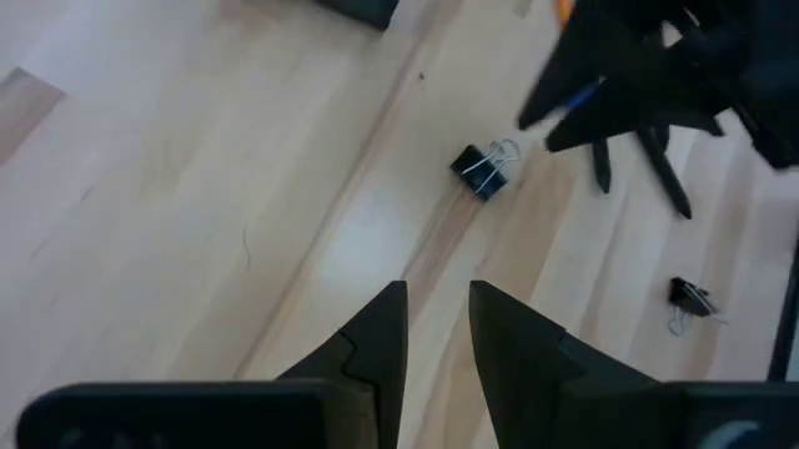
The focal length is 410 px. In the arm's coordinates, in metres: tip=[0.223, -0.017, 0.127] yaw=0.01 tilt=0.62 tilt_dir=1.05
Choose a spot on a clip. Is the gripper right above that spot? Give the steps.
Clip: at (481, 171)
Spot straight below the gripper: (342, 300)
Error right in the image ≈ 0.086 m
Error up in the image ≈ 0.082 m
Image right, in the arm's axes = (cos(yaw), sin(yaw)) = (cos(0.01), sin(0.01)) = (1.000, 0.010)
Image up, in the arm's axes = (-sin(yaw), cos(yaw)) = (-0.010, 1.000)
Move = error right × image right + error up × image up = 0.086 × (1.000, 0.010) + 0.082 × (-0.010, 1.000) = (0.085, 0.083) m
Goal = tip + move = (0.223, -0.017) + (0.085, 0.083) = (0.308, 0.066) m
Distance to move = √(0.085² + 0.083²) = 0.119 m
Lined up (within 0.02 m)? 0.119 ≥ 0.02, so no
